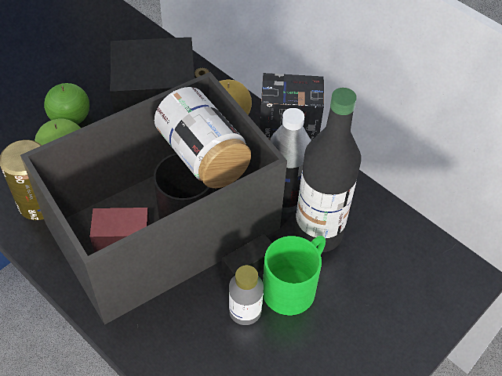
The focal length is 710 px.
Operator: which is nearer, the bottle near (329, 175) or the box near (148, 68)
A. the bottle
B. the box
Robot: A. the bottle
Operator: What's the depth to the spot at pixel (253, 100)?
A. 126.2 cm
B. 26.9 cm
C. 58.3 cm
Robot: A. 126.2 cm
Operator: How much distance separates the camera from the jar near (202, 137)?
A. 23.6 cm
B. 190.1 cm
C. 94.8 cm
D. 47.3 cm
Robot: C. 94.8 cm
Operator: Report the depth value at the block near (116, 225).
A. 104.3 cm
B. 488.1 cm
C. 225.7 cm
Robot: A. 104.3 cm
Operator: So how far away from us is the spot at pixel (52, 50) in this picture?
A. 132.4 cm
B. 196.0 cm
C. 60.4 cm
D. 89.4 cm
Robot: A. 132.4 cm
